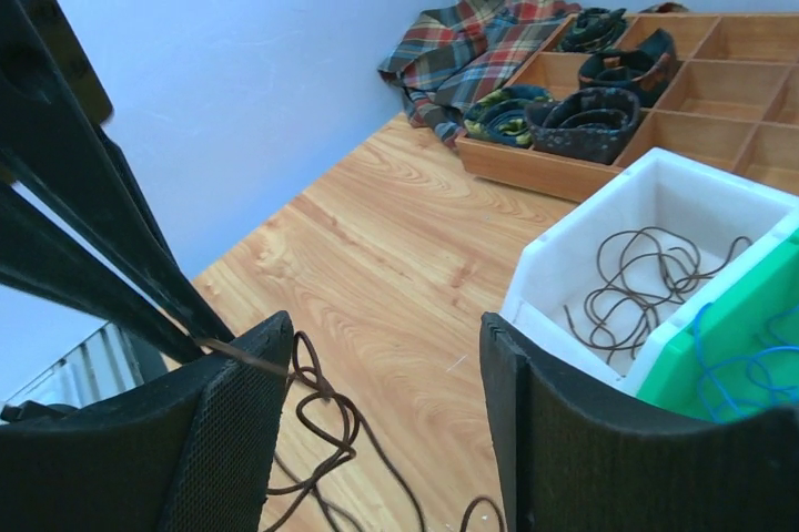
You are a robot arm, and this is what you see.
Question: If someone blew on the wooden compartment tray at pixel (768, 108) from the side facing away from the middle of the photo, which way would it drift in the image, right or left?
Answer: Left

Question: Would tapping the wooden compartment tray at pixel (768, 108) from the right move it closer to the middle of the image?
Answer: Yes

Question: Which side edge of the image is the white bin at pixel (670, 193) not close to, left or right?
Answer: Left

